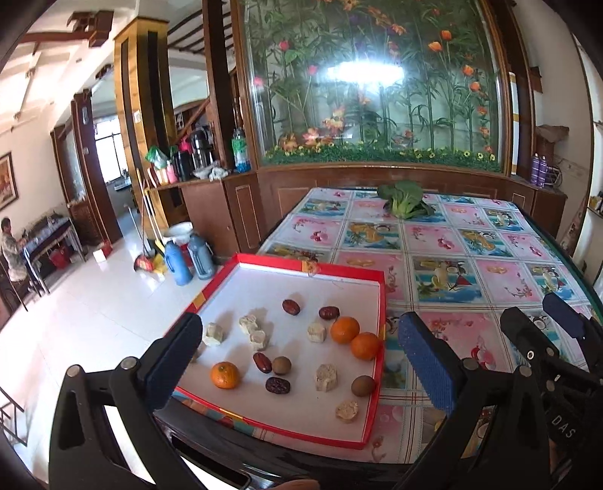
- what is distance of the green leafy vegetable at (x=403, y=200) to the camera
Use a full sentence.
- The green leafy vegetable at (x=403, y=200) sits 52.1 cm from the camera.
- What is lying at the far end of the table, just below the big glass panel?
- It is a bunch of green leafy vegetables.
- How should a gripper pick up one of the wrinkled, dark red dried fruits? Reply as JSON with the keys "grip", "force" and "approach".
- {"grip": "pinch across the narrow sides", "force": "gentle", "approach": "from above"}
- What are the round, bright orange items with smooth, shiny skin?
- Small oranges or mandarins
